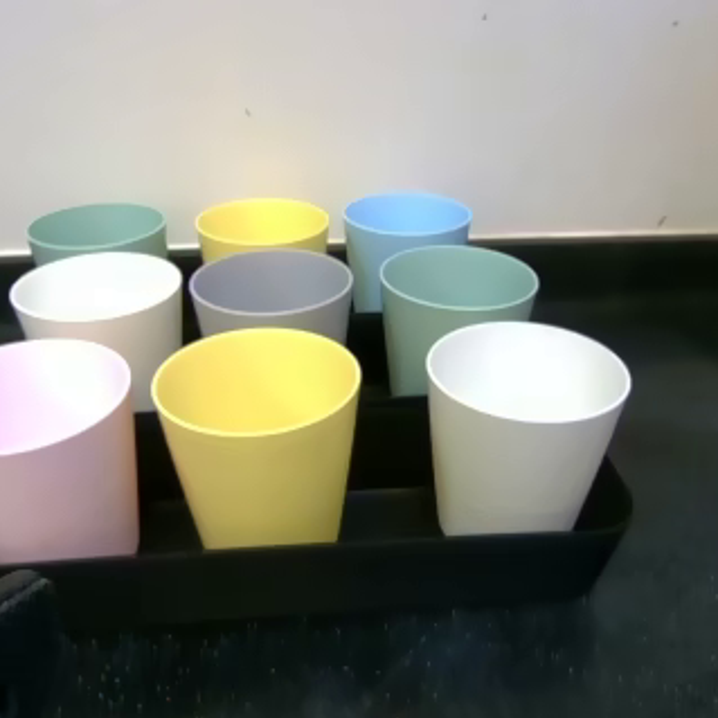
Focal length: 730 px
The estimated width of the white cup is 2.6 inches.
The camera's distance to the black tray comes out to 10.8 inches.
